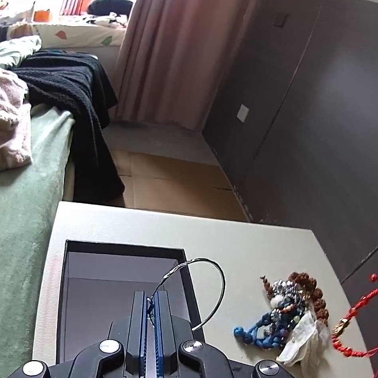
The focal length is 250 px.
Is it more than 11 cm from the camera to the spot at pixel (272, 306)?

Yes

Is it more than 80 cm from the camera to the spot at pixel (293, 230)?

No

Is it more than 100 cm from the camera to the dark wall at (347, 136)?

No

